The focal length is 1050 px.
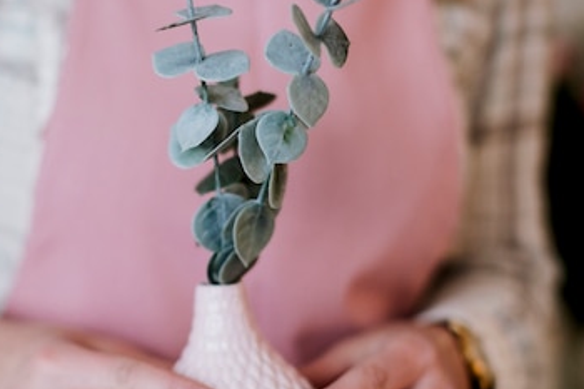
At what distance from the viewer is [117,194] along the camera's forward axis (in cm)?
62

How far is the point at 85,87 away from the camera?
63cm

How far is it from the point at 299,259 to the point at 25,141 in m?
0.19

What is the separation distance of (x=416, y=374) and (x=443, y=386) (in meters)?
0.02

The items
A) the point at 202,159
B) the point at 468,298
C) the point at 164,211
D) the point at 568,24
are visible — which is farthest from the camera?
the point at 568,24

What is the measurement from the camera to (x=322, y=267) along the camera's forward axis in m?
0.66

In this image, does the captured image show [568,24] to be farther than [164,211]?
Yes

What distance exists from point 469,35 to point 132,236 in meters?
0.31

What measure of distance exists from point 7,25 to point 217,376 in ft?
1.00

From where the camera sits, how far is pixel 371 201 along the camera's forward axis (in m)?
0.68

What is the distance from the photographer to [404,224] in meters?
0.69

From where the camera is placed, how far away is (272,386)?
498 millimetres

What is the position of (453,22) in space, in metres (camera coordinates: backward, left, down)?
(-0.77, -0.11, -0.12)

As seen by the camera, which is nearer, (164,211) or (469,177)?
(164,211)

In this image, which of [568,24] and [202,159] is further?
[568,24]

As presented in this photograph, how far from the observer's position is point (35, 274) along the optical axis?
641mm

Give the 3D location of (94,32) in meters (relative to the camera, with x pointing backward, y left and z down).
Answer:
(-0.64, 0.12, -0.10)

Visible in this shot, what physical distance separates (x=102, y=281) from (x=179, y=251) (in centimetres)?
5

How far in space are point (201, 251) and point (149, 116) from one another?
9 centimetres

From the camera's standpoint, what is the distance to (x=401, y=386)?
1.95 feet

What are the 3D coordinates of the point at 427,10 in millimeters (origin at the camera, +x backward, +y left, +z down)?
(-730, -92, -124)

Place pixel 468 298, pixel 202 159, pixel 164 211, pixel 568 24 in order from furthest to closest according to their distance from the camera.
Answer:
pixel 568 24 > pixel 468 298 > pixel 164 211 > pixel 202 159

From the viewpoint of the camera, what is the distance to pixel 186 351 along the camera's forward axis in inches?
20.4
